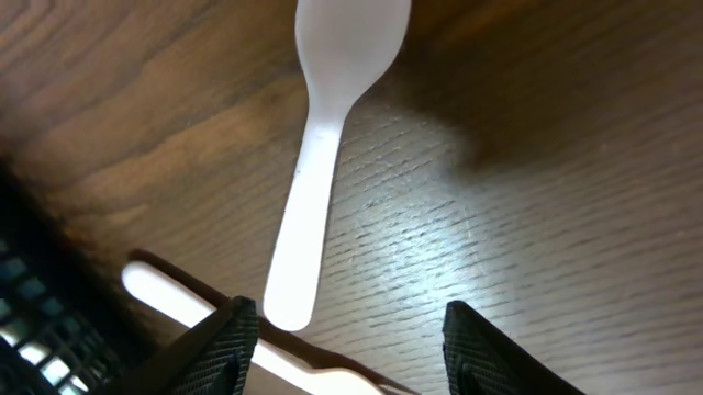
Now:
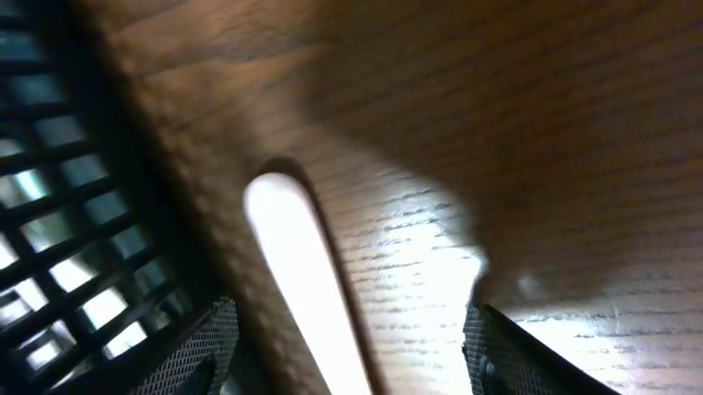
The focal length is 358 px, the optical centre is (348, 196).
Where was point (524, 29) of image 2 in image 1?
[230, 197]
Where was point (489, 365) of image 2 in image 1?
on the gripper
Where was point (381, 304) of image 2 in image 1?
hidden
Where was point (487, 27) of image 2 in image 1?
[215, 197]
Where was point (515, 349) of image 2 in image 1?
on the gripper
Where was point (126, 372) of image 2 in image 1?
on the gripper
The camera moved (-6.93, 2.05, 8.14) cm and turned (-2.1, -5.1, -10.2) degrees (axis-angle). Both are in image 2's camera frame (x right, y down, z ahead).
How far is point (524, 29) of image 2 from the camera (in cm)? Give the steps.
In image 1: (230, 197)
Lens distortion: small
Without the rotation = (230, 197) rotated by (2.1, 5.1, 10.2) degrees = (267, 166)
Disparity in x = 267 - 524 = -257 px
Pixels from centre = 267 - 348 = -81 px
Depth = (focal length × move right - pixels from centre × move ahead) / disparity = (358 × (-6.93) - (-81) × 8.14) / (-257) = (-2480.94 - (-659.34)) / (-257) = -1821.6 / (-257) = 7.1 cm
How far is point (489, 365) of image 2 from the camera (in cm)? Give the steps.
In image 1: it moves with the camera, so can't triangulate
Depth ≈ 8.0 cm
